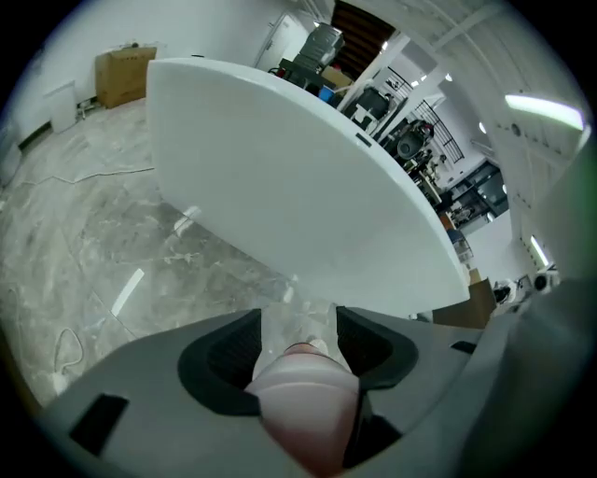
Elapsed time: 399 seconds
Query: If I'm looking through this camera, how far away is the point at column 310, row 147, in millimeters?
Result: 216
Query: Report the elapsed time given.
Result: 399 seconds
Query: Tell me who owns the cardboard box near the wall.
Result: The photo can't show who owns it.
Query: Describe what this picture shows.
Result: A fisheye view from a gripper shows a large white panel with a curved look in front of it, a grey marbled floor, a cardboard box, and a cluttered workspace with ceiling lights in the background.
Query: How far are the point at column 310, row 147 and the point at column 298, row 331 from each other, in millimeters?
Result: 640
Query: Work out how far the point at column 408, row 153 is from the camera's viewpoint. Measure in millimeters.
Result: 1462
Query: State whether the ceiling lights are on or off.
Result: They are on.
Query: As seen in the photo, which lies farther from the camera: the point at column 298, row 177 or the point at column 339, row 291?
Result: point at column 339, row 291
